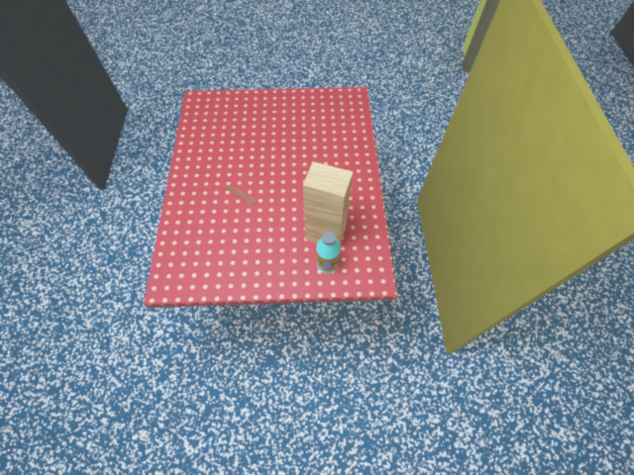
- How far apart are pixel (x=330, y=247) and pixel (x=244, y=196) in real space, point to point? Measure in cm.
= 34.5
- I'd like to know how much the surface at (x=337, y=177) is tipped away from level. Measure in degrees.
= 0
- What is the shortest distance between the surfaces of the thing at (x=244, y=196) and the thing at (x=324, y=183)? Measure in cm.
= 17.1
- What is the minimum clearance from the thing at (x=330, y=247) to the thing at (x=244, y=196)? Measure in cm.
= 24.4
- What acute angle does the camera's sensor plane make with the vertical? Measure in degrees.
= 62
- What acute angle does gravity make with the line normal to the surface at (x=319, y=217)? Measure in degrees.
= 90
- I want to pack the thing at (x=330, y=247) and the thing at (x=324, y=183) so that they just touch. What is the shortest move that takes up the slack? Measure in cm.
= 2.0
